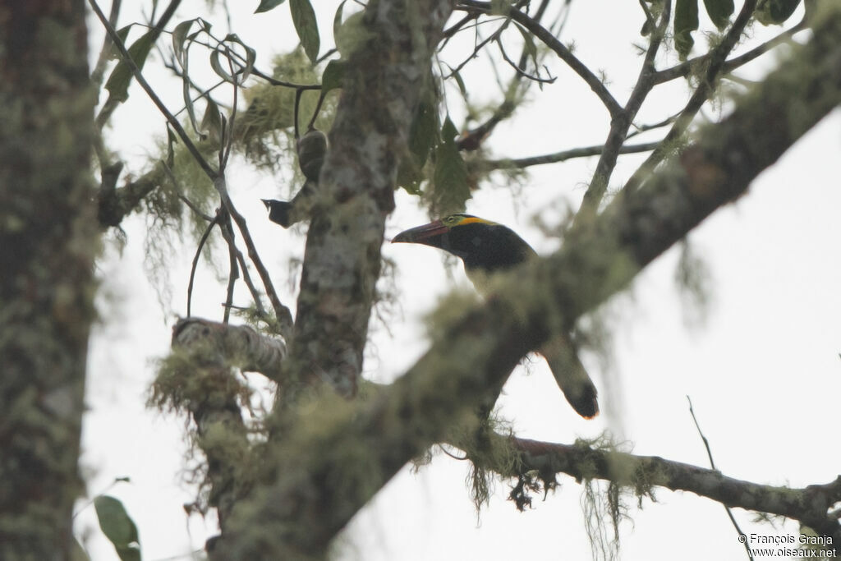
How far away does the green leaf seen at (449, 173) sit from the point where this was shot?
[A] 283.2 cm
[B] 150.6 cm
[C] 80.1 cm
B
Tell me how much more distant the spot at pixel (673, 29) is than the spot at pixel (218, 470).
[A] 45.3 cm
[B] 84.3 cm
A
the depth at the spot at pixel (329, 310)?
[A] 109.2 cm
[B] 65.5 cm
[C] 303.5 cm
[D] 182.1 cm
A
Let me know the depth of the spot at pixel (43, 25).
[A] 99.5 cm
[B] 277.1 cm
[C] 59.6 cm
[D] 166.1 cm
A
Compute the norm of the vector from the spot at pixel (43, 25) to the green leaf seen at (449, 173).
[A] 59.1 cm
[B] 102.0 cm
A
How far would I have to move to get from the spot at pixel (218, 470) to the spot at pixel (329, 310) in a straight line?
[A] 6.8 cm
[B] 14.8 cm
B
